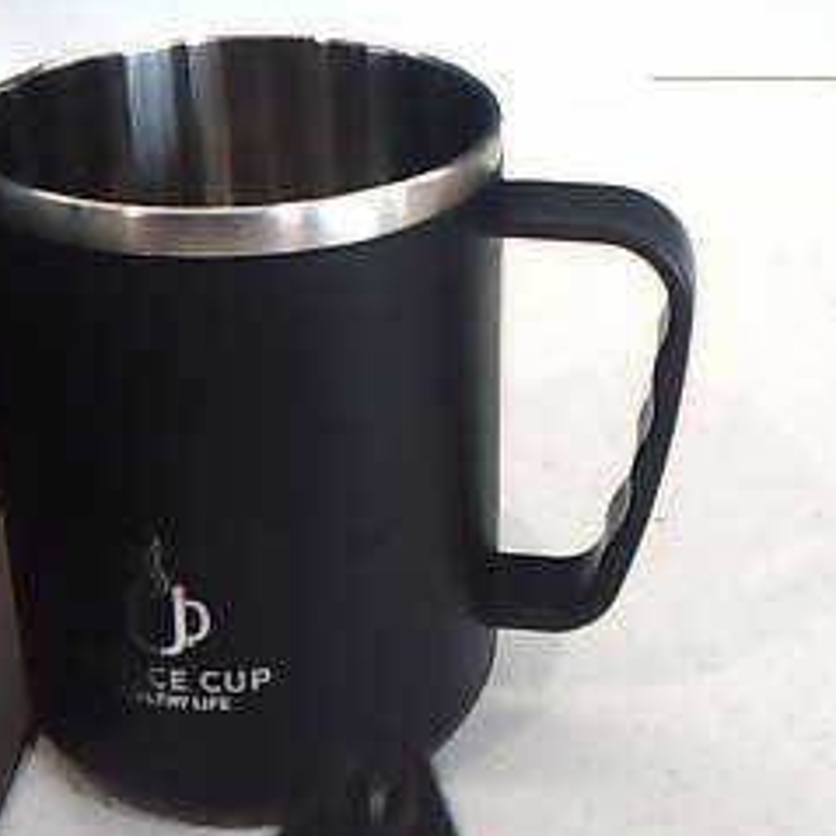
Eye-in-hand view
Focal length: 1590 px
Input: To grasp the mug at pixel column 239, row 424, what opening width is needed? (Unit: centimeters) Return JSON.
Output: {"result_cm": 10.6}
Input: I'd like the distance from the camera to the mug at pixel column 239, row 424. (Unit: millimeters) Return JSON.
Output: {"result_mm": 224}
